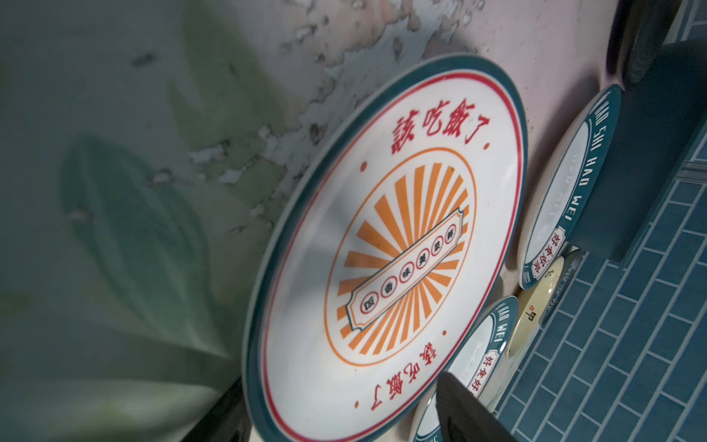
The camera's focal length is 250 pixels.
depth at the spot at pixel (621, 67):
217 mm
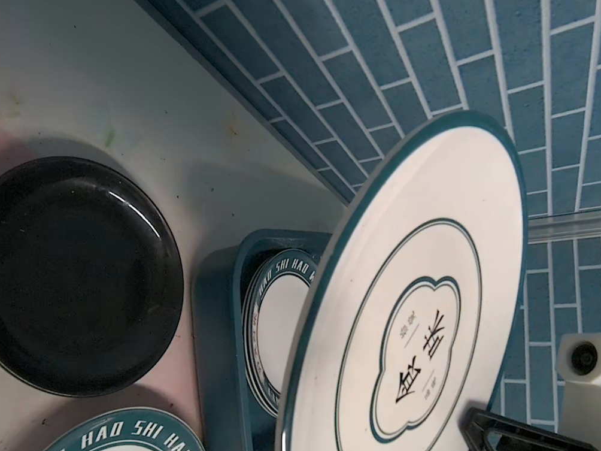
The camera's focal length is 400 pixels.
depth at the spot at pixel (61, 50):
316 mm
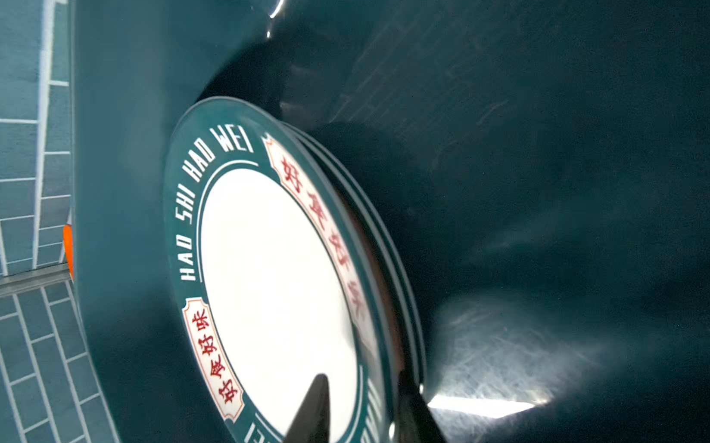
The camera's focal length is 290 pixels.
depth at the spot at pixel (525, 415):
100 mm
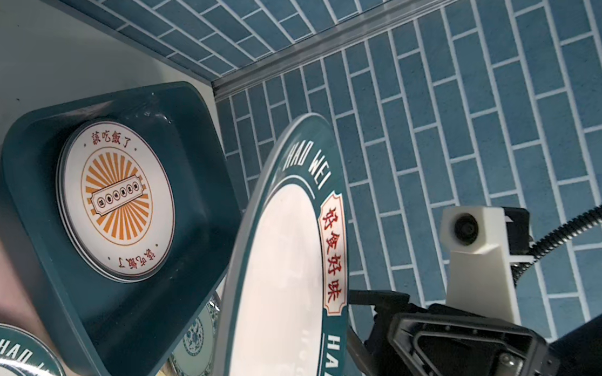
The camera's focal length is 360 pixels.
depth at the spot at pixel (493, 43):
685 mm
